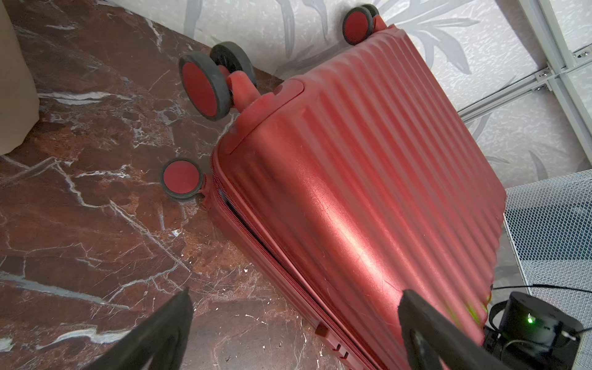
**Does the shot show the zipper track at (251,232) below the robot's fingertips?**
No

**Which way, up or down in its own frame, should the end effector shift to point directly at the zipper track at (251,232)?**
Down

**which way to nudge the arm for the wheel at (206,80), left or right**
Left!

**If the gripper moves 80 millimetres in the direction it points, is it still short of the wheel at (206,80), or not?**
yes

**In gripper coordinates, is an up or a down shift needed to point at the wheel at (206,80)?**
Up

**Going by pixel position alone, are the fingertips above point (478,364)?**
Yes

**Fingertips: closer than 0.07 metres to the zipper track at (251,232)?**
no

